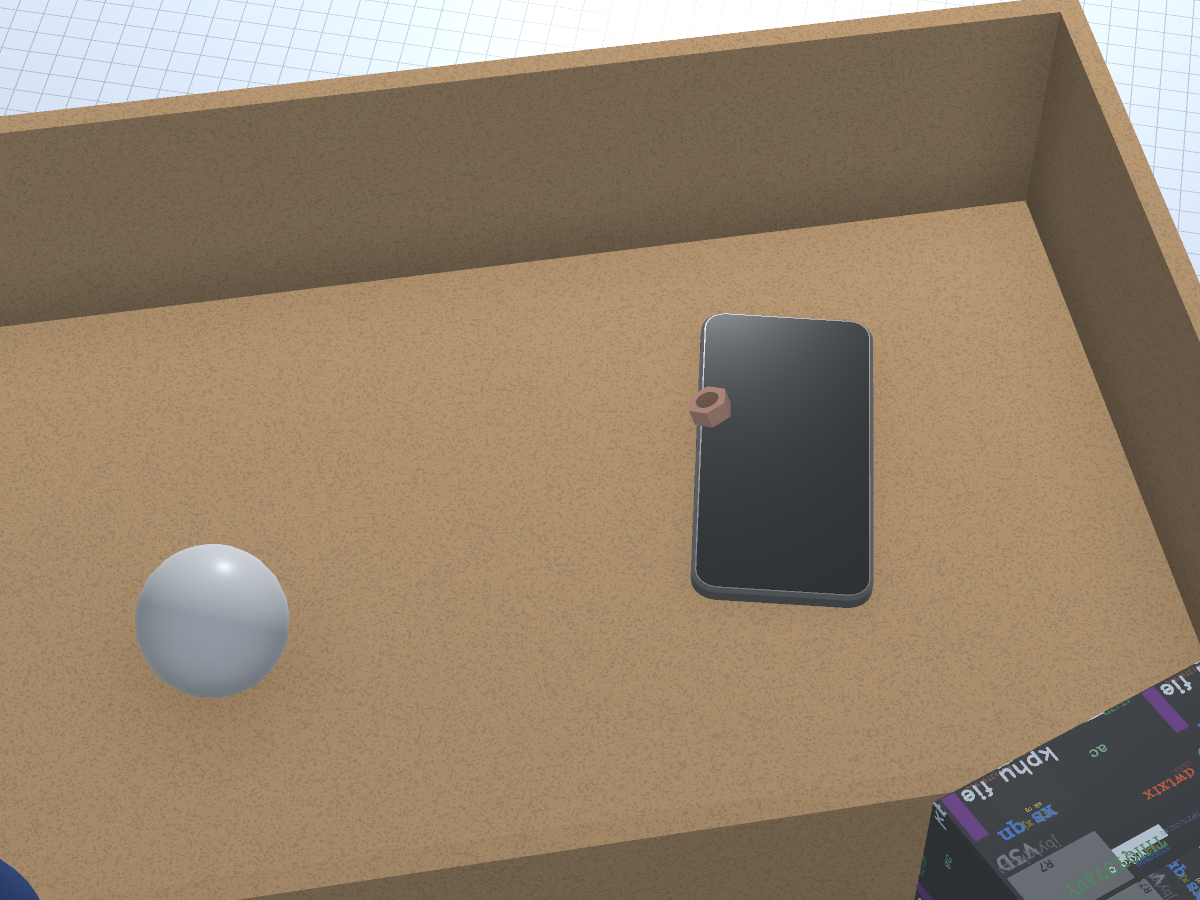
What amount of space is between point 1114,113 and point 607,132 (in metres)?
0.218

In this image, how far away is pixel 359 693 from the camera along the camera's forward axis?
1.419 metres

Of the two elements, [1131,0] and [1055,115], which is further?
[1131,0]

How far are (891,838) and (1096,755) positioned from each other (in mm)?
136

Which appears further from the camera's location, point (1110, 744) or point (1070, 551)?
point (1070, 551)

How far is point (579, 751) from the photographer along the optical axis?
55.31 inches

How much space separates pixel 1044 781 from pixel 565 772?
29.8 centimetres

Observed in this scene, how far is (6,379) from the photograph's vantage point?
1.521 m

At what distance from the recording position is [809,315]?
5.130 feet

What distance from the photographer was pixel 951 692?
1.431 meters

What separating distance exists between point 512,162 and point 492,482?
0.143 meters

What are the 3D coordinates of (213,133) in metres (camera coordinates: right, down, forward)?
(-0.163, -0.133, 1.478)

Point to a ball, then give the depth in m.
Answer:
[212,621], 1.372 m

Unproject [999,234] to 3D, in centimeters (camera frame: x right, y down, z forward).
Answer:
(18.2, -9.8, 160.1)

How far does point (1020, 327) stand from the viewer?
1564mm

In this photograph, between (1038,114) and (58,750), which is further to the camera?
(1038,114)

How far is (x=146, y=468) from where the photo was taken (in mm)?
1492

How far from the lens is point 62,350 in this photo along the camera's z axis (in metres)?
1.533
